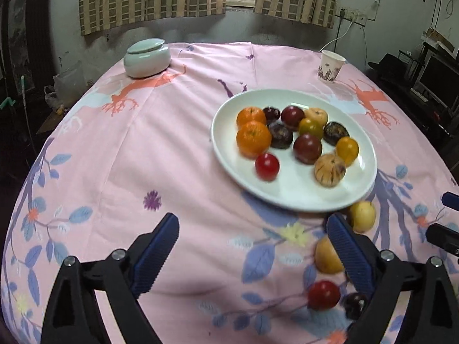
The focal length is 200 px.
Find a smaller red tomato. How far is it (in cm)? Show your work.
Location: (267, 163)
Endpoints: (261, 178), (272, 154)
Size in pixels = sqrt((272 - 261)^2 + (178 - 154)^2) = 26 px
Physical size: about 3.2 cm
Distance = focal length * physical size / size in pixels = 200 * 3.2 / 26 = 24.6 cm
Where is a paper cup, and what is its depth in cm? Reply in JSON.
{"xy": [331, 62], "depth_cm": 45.1}
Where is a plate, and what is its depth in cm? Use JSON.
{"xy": [296, 189], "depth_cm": 24.4}
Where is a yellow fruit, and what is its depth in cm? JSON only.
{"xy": [328, 262], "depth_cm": 16.3}
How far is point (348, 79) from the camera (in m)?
0.537
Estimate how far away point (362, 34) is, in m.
1.012
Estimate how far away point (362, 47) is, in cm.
107.5
